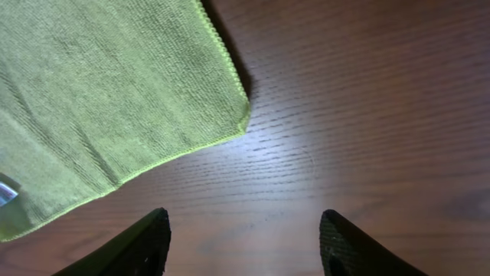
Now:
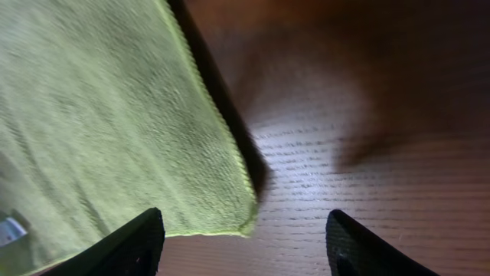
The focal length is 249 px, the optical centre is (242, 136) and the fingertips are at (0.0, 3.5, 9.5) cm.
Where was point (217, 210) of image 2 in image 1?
[216, 121]
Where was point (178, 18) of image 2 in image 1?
out of view
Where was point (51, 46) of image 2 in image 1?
out of view
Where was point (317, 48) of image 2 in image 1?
out of view
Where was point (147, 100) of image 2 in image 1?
[155, 28]
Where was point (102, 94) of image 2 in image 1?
[107, 30]
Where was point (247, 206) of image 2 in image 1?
[241, 110]
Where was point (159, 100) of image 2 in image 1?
[165, 27]
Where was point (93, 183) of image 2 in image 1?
[96, 122]
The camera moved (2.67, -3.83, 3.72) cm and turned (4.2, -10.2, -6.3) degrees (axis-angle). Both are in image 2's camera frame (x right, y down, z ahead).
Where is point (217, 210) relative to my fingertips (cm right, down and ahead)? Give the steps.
In image 1: (216, 121)
Lens distortion: small
Corrected for the turn = (216, 121) rotated by (-4.2, 10.2, 6.3) degrees = (261, 139)
Parallax in y = 139 - 210 = -71 px
Pixels from centre = 139 - 136 = 3 px
Depth = (focal length * move down - pixels from centre * move ahead) / parallax = (249 * (-3.83) - 3 * 3.72) / (-71) = (-953.67 - 11.16) / (-71) = -964.83 / (-71) = 13.6 cm
Right of the camera = (x - centre x) * depth / focal length = (217 - 242) * 13.6 / 249 = -1.4 cm
Down from the camera = (y - centre y) * depth / focal length = (210 - 136) * 13.6 / 249 = 4.0 cm
From the fingertips = (right, down, depth) - fingertips = (-1.4, 4.0, 13.6) - (0.0, 3.5, 9.5) = (-1.4, 0.5, 4.1) cm
Between the fingers? no
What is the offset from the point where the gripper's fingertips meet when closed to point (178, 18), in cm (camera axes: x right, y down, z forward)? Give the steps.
In image 1: out of view, so can't triangulate
Estimated depth: about 9.8 cm
Right of the camera = (x - centre x) * depth / focal length = (178 - 242) * 9.8 / 249 = -2.5 cm
Down from the camera = (y - centre y) * depth / focal length = (18 - 136) * 9.8 / 249 = -4.6 cm
From the fingertips = (right, down, depth) - fingertips = (-2.5, -4.6, 9.8) - (0.0, 3.5, 9.5) = (-2.5, -8.1, 0.3) cm
Between the fingers? no
